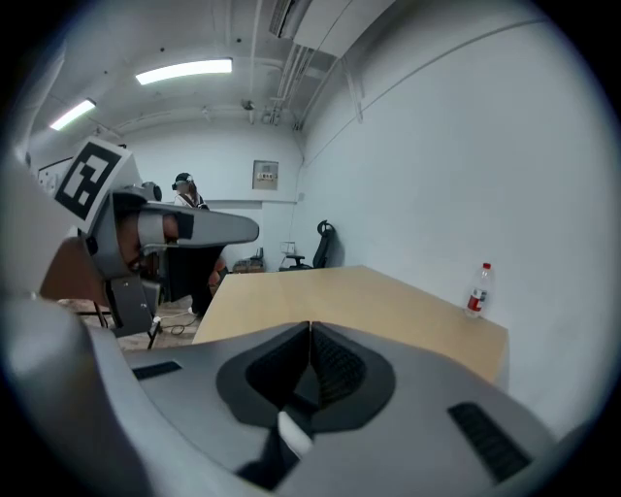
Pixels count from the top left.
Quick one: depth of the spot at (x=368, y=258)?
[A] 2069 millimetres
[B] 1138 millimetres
B
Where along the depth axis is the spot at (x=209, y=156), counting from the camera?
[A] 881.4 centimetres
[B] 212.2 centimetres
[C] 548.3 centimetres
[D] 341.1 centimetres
B
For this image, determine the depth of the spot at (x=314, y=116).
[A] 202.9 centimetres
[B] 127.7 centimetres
A
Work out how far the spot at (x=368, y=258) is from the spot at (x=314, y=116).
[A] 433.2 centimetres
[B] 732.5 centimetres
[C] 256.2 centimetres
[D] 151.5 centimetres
C
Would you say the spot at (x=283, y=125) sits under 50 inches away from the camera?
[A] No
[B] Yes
A
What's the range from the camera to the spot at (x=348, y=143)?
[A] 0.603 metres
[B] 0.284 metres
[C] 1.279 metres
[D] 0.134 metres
C
